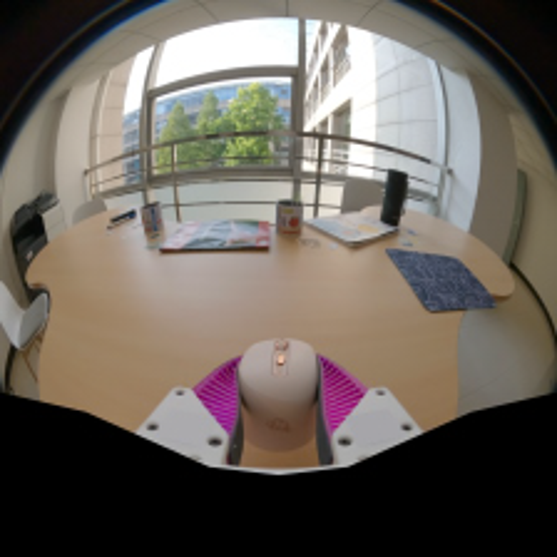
### From this vantage point, how far off is the surface at (x=426, y=160)?
4.8 ft.

### I want to know how far the surface at (x=249, y=93) is from the camera.
4.4 ft.

### From this vantage point, how far off is the surface at (x=361, y=262)?
1.5 ft.

